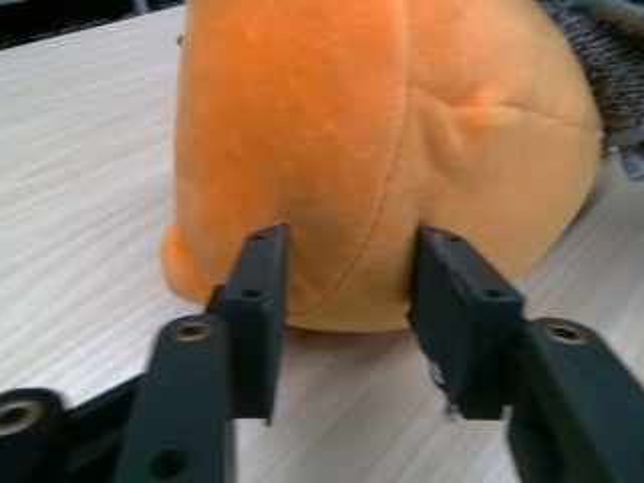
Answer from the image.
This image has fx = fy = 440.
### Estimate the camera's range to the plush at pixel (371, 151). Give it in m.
0.105 metres

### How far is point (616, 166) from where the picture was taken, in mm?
229 millimetres

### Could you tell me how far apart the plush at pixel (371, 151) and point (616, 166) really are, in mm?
190 millimetres

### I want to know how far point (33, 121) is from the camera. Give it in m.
0.244 metres

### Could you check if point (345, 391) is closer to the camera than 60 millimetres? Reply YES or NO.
NO

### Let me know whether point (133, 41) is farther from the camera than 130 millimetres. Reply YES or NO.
YES

